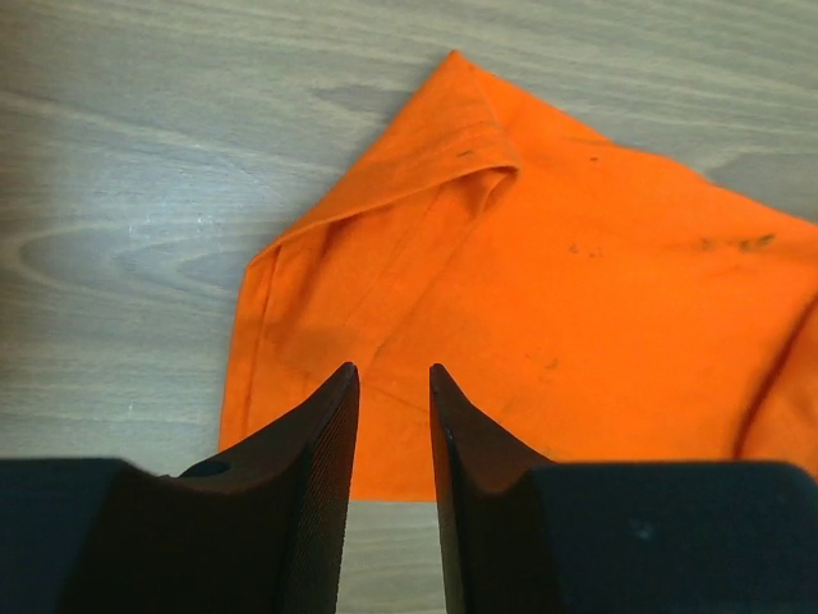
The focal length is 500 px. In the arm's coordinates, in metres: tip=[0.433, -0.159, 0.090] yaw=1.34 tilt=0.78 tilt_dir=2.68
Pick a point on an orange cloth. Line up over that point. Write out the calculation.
Orange cloth: at (620, 307)
Going straight down, the gripper lands at: (366, 343)
Gap right in the image ~ 0.122 m
Gap up in the image ~ 0.010 m
Image right, in the arm's axes = (cos(yaw), sin(yaw)) = (cos(1.34), sin(1.34)) = (0.229, 0.973)
Image up, in the arm's axes = (-sin(yaw), cos(yaw)) = (-0.973, 0.229)
Move = gap right * image right + gap up * image up = 0.122 * (0.229, 0.973) + 0.010 * (-0.973, 0.229) = (0.018, 0.121) m
Target = tip + move = (0.433, -0.159) + (0.018, 0.121) = (0.451, -0.038) m
Length of the move = sqrt(0.018**2 + 0.121**2) = 0.122 m
Lined up already (within 0.02 m)? 0.122 >= 0.02, so no
